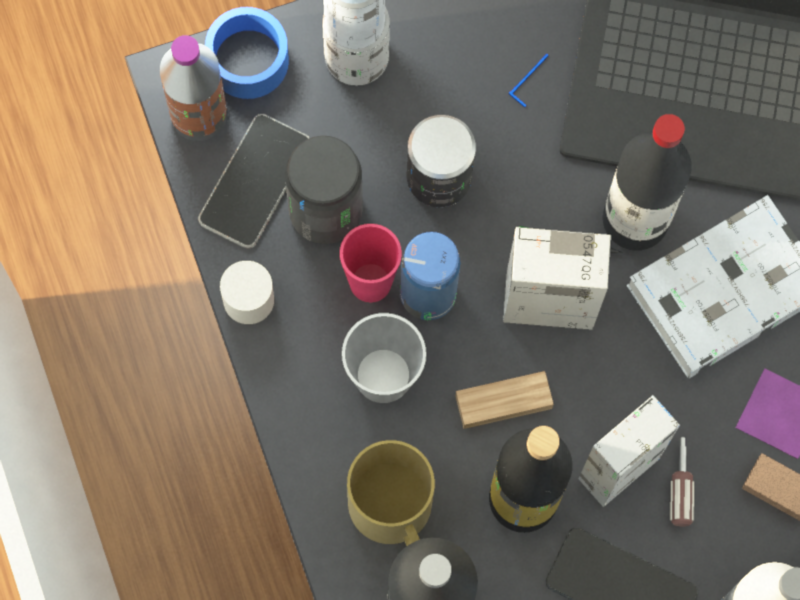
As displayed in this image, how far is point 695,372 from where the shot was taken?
8.291 ft

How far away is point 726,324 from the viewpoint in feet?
8.28

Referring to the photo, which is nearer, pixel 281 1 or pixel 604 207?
pixel 604 207

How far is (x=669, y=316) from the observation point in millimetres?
2524

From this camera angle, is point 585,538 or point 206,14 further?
point 206,14

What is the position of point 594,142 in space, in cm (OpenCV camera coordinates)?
(22.2, -18.0, 260.1)

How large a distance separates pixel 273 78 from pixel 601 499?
1.979 feet

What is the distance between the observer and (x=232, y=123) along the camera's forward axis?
8.578 feet

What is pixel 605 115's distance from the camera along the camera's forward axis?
261.0cm

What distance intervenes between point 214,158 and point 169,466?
2.700 ft

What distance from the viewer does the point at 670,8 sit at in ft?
8.68

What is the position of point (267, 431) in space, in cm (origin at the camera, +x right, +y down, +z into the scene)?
(-14.6, 14.5, 251.8)

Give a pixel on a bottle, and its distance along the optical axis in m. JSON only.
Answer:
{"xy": [193, 89], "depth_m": 2.464}

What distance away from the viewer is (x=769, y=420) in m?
2.53

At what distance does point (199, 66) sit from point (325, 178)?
181mm

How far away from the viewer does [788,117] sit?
2.61 m

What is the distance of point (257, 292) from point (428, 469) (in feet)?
0.92

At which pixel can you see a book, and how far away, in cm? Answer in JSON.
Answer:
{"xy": [723, 287], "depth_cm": 253.4}

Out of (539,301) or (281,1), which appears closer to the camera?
(539,301)
